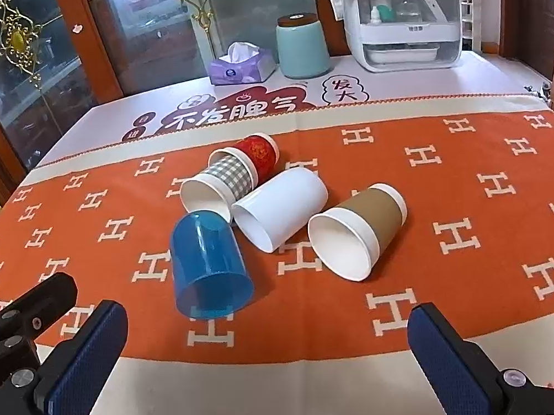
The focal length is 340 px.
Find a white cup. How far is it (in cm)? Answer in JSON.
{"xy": [278, 208], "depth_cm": 33.8}
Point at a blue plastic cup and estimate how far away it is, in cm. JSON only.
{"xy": [211, 280], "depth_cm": 28.5}
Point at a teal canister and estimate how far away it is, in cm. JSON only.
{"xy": [303, 56], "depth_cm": 66.2}
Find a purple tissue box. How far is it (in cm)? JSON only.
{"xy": [260, 66], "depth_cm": 70.9}
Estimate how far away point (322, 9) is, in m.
0.725
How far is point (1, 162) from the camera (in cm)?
111.2
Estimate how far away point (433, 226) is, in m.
0.338
